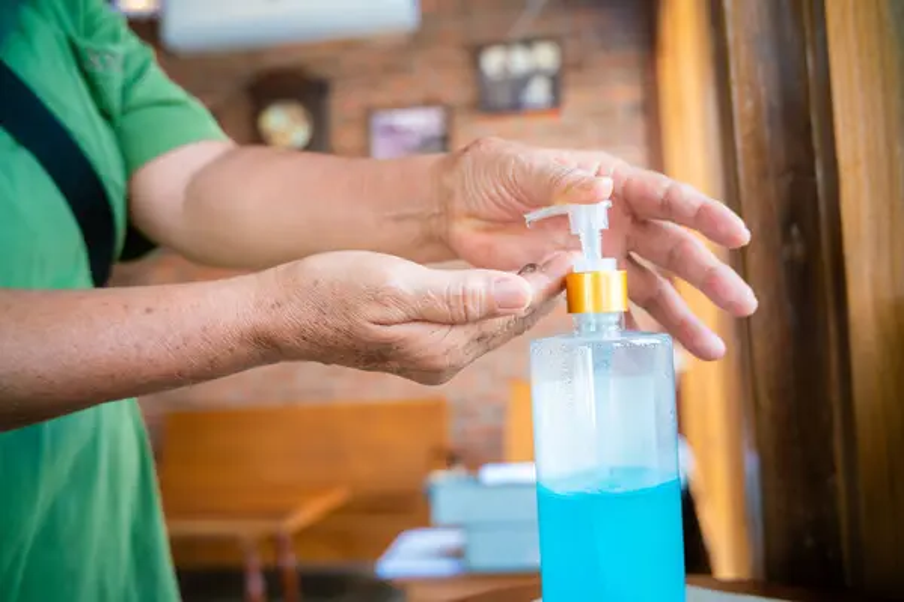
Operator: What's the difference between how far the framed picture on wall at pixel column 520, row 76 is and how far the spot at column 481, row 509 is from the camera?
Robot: by 7.8 feet
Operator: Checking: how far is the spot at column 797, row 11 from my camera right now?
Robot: 3.6 feet.
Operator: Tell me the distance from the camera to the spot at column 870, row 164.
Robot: 3.4 feet from the camera.
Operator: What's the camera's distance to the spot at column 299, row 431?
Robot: I'd say 14.8 feet.
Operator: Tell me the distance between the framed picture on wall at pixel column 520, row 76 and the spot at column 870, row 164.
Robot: 11.4 feet
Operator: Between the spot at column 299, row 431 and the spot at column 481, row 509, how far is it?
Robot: Somewhere around 8.3 feet.
